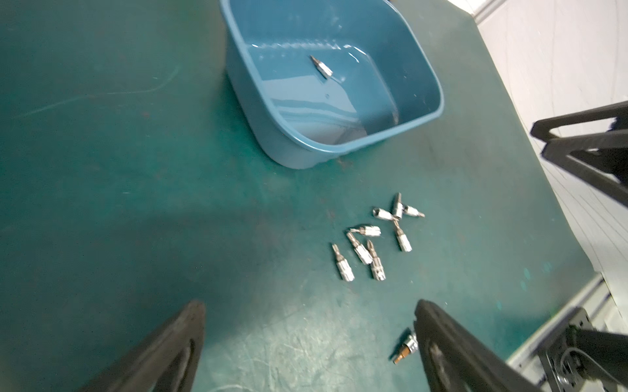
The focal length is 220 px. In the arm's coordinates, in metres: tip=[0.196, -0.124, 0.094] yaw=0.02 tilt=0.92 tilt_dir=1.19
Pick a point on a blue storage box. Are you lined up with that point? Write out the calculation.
Blue storage box: pixel (315, 117)
Going straight down, the gripper lands at: (259, 299)
Gap right in the image ≈ 0.045 m
Gap up in the image ≈ 0.167 m
Image right, in the arm's axes = (cos(yaw), sin(yaw)) = (cos(0.02), sin(0.02)) = (1.000, 0.020)
Image up, in the arm's axes = (-sin(yaw), cos(yaw)) = (-0.020, 1.000)
Move = gap right × image right + gap up × image up = 0.045 × (1.000, 0.020) + 0.167 × (-0.020, 1.000) = (0.042, 0.168) m
Goal = tip + move = (0.196, -0.124) + (0.042, 0.168) = (0.238, 0.044) m
Length of the move = √(0.042² + 0.168²) = 0.173 m
Lined up (within 0.02 m)? 0.173 ≥ 0.02, so no
